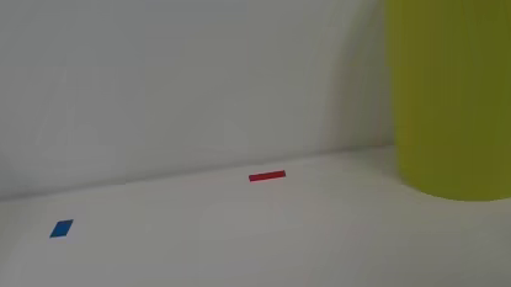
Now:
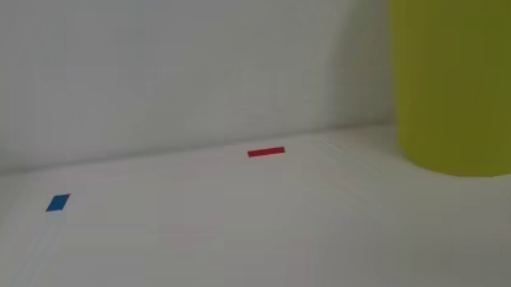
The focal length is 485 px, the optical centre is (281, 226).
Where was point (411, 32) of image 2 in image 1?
[409, 61]
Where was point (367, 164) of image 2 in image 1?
[367, 188]
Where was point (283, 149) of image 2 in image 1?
[284, 173]
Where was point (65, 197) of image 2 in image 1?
[70, 222]
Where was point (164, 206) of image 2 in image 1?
[166, 230]
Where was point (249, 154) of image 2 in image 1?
[250, 178]
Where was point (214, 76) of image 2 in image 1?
[216, 102]
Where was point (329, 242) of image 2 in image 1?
[330, 267]
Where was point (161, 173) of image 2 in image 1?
[164, 196]
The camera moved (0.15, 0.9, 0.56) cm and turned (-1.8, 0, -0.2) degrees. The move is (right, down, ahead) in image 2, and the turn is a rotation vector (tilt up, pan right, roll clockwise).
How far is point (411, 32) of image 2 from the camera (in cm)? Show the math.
In image 1: (409, 61)
Lens distortion: small
Corrected for the turn = (409, 61) rotated by (1.8, 0, 0.2) degrees = (411, 44)
Parallax in y = 44 − 32 = 12 px
Pixels from centre = 44 − 226 = -182 px
Depth = (focal length × move down − pixels from centre × move ahead) / parallax = (485 × 0.9 − (-182) × 0.56) / 12 = (436.5 − (-101.92)) / 12 = 538.42 / 12 = 44.9 cm
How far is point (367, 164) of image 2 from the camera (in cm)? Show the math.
In image 1: (367, 188)
Lens distortion: small
Corrected for the turn = (367, 188) rotated by (1.8, 0, 0.2) degrees = (367, 173)
Parallax in y = 173 − 164 = 9 px, too small to triangulate
Depth ≈ 54.1 cm
